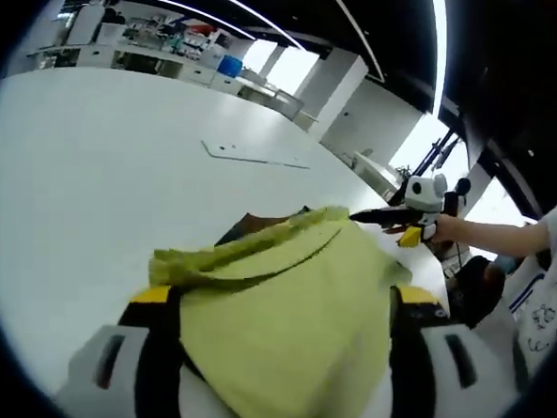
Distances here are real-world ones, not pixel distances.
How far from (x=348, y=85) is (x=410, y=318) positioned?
4806 millimetres

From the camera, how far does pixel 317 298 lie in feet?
0.587

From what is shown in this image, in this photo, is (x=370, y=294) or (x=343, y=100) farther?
(x=343, y=100)

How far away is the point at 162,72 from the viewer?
70.48 inches

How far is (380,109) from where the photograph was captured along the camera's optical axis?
4.108 metres

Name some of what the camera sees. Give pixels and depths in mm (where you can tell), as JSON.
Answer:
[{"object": "shirt", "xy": [284, 295], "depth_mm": 163}, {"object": "white table", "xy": [77, 163]}]

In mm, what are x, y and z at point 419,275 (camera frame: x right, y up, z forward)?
(355, -171, 387)

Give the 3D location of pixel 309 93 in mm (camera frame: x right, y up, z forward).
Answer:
(703, 2658, 3970)

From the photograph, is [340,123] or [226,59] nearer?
[226,59]

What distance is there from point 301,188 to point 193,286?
11.38 inches

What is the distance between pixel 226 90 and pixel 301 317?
8.004 feet

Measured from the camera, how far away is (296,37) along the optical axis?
13.120ft

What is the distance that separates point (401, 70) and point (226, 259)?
4835 mm

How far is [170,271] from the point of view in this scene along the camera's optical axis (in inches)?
4.57

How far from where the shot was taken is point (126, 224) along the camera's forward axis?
129 mm

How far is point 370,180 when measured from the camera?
2.361 metres

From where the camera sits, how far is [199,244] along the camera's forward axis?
16.3 cm

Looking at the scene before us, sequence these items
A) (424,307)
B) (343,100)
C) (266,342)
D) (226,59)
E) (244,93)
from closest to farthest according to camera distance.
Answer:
(424,307) → (266,342) → (226,59) → (244,93) → (343,100)
